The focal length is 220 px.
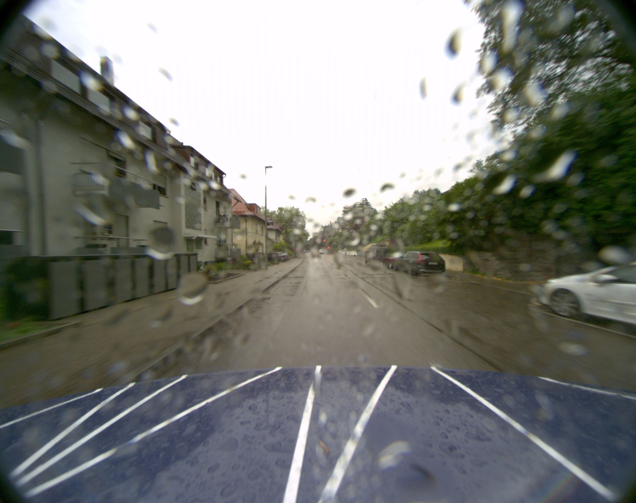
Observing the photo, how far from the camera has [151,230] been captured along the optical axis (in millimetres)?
12441

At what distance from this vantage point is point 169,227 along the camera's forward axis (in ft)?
45.5

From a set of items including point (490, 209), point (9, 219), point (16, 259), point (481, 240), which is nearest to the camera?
point (16, 259)

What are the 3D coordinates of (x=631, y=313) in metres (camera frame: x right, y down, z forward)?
(5.46, 1.04, 3.90)

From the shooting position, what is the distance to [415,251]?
24783mm

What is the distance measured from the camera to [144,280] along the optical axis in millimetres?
7063

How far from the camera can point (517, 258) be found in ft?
40.2

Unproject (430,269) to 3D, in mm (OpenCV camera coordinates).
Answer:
(6343, 887, 12788)

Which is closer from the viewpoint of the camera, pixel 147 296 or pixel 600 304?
pixel 600 304

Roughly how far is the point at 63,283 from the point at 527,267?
17604 mm

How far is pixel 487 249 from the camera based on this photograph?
14558 mm

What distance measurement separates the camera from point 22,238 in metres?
7.09

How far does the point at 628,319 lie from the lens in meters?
3.92

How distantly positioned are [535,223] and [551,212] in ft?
2.27

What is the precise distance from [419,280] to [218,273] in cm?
1125

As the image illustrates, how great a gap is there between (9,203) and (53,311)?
521cm

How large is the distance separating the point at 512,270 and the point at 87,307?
55.2ft

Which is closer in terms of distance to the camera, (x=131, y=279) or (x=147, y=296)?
(x=131, y=279)

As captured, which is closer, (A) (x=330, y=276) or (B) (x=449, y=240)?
(B) (x=449, y=240)

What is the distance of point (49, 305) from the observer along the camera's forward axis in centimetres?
460

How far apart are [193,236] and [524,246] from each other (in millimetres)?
18850

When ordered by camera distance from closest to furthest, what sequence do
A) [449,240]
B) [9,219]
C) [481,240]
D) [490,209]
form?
[9,219]
[490,209]
[449,240]
[481,240]

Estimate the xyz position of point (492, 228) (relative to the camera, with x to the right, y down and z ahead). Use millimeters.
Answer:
(10850, -1576, 13990)
